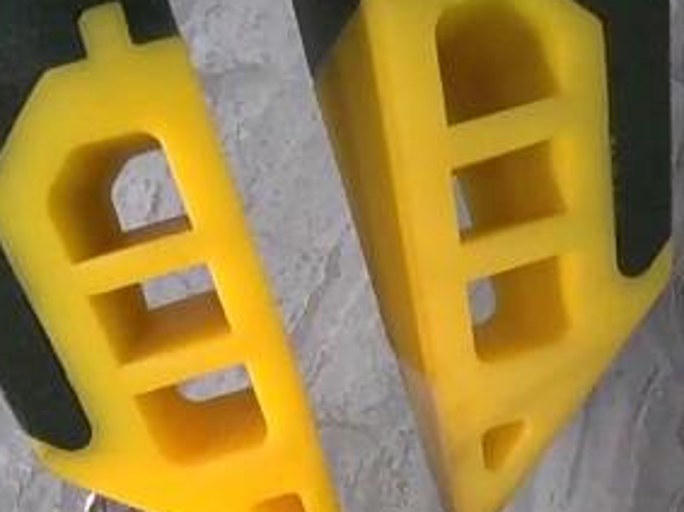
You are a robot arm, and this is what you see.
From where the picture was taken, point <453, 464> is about 9.8 cm away.
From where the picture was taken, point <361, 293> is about 30.7 cm away.
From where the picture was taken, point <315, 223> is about 31.2 cm away.
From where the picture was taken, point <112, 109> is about 7.8 cm away.
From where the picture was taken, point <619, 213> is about 9.1 cm away.
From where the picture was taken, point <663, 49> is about 8.6 cm away.
